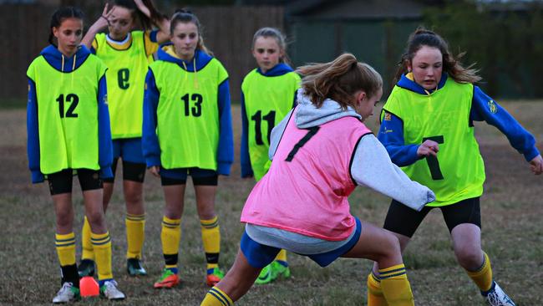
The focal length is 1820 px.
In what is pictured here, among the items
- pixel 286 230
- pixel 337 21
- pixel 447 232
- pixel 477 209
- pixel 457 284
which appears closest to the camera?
pixel 286 230

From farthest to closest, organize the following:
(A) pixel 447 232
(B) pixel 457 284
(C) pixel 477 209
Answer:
1. (A) pixel 447 232
2. (B) pixel 457 284
3. (C) pixel 477 209

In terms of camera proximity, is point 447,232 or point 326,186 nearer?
point 326,186

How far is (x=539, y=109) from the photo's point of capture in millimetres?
41156

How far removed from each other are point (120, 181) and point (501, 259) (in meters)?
11.2

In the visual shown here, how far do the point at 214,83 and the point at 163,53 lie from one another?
426 mm

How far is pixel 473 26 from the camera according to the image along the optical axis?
1975 inches

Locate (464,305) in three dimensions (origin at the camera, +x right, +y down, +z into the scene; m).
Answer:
(1.24, 0.98, 11.68)

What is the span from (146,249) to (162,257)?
59 centimetres

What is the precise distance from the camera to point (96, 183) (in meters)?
12.1

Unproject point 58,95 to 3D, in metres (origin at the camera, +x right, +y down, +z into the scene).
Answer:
(-1.39, -0.37, 11.88)

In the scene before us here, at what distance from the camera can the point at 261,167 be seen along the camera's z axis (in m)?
13.8

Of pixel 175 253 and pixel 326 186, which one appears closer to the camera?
pixel 326 186

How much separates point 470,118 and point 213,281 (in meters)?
2.89

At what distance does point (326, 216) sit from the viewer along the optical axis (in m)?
8.44

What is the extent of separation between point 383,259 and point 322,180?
27.7 inches

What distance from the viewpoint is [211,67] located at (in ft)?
43.1

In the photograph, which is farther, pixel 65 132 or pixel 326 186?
pixel 65 132

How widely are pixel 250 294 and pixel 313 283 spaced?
2.95ft

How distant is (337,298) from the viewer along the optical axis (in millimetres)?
11859

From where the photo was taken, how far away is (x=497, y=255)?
14.6 meters

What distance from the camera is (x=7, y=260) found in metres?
14.7

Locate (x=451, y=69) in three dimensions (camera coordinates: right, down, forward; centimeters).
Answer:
(108, -50, 1089)
